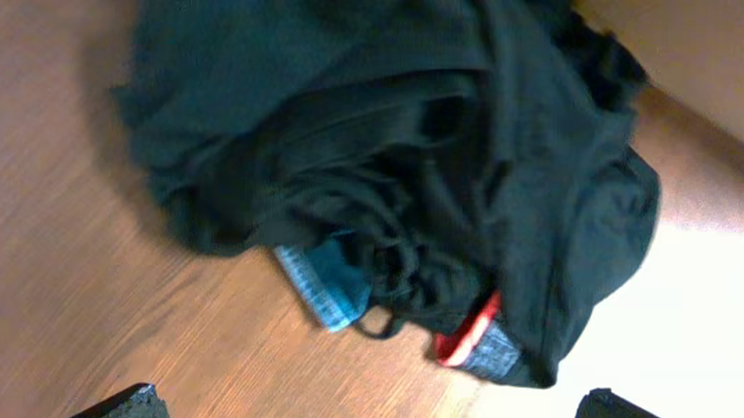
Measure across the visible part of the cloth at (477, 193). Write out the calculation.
Real size ≈ 39.6 cm
Edges: (153, 193), (657, 193)
Size in the image = 657 - 153 = 504 px
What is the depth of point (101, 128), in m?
0.378
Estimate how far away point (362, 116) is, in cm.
21.1
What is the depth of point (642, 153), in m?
0.400
